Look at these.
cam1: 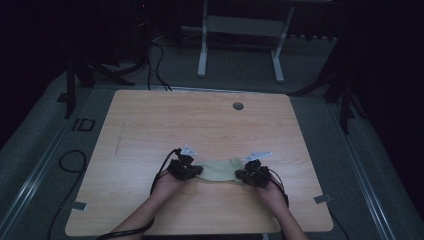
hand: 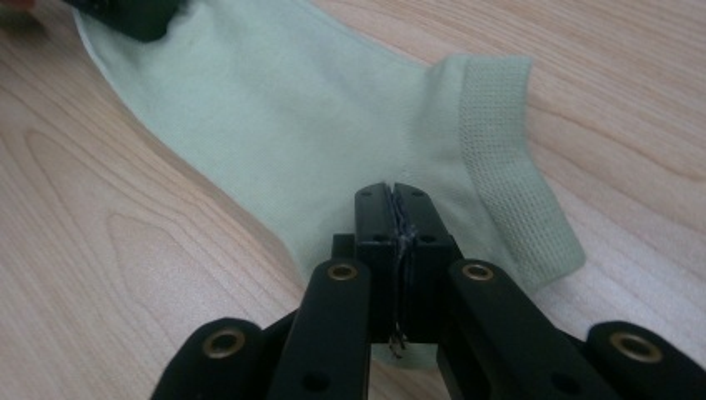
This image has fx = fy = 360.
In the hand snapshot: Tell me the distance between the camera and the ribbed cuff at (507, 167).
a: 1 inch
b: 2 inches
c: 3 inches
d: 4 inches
d: 4 inches

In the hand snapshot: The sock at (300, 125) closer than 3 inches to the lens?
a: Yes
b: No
b: No

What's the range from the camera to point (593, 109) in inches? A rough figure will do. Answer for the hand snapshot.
5 inches.

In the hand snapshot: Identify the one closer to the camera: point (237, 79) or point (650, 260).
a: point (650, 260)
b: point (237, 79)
a: point (650, 260)

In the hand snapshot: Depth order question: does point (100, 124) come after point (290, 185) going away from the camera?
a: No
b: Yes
b: Yes

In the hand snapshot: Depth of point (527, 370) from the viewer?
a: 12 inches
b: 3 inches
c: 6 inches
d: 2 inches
d: 2 inches

